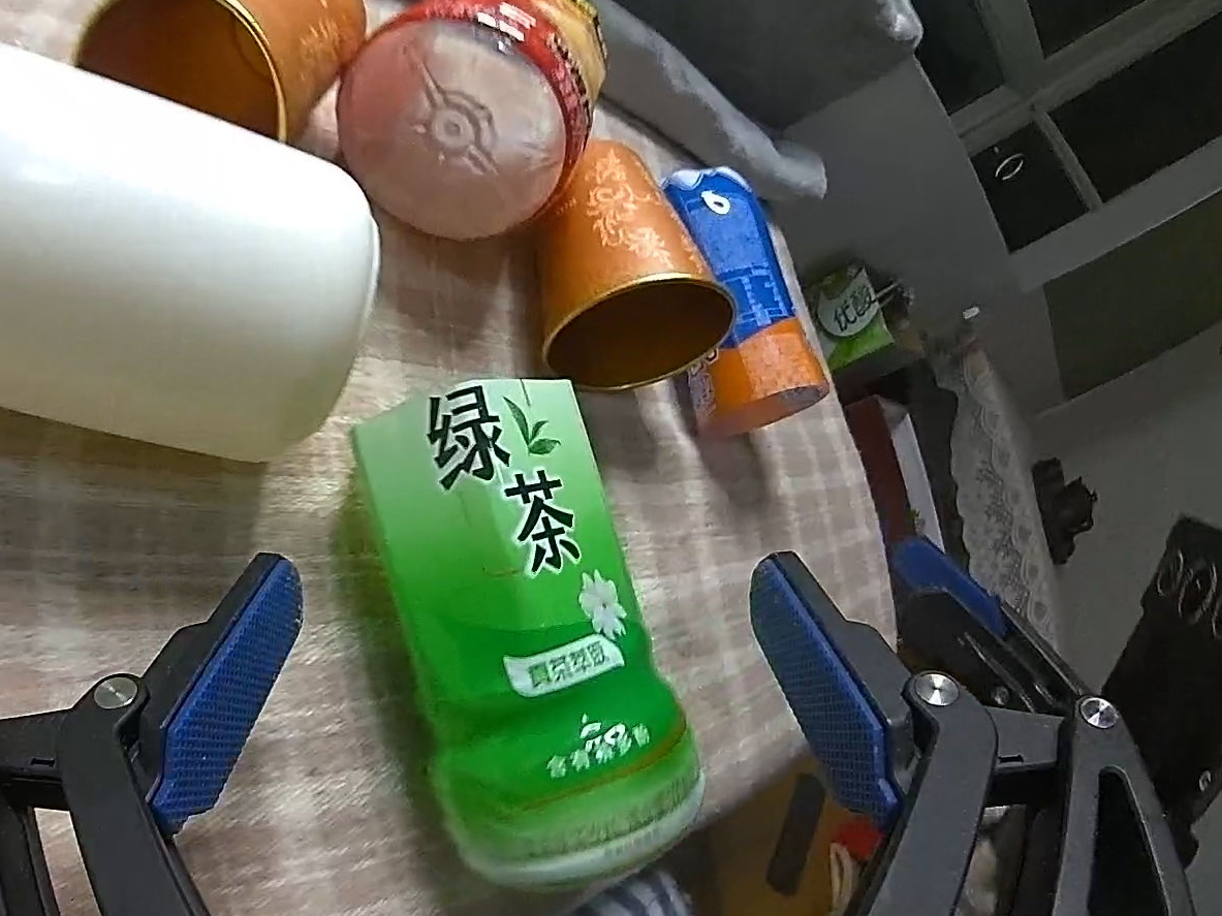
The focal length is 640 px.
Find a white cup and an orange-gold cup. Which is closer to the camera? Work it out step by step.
White cup: at (101, 256), depth ≈ 8.5 cm
Orange-gold cup: at (605, 260), depth ≈ 20.9 cm
Compare the depths: 8.5 < 20.9
Answer: white cup
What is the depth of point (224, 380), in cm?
10.6
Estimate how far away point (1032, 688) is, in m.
0.117
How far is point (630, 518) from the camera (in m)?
0.238
